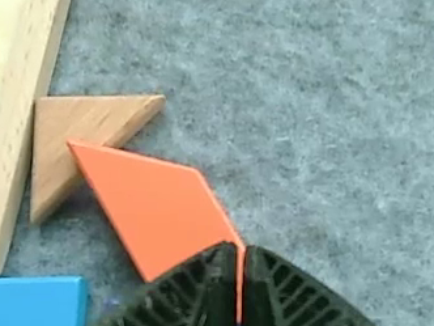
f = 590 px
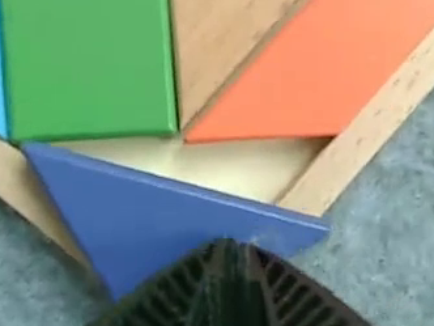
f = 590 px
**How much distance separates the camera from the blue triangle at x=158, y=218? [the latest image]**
Maybe 12.6cm.

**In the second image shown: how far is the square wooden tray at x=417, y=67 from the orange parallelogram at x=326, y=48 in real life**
Estimated: 2.2cm.

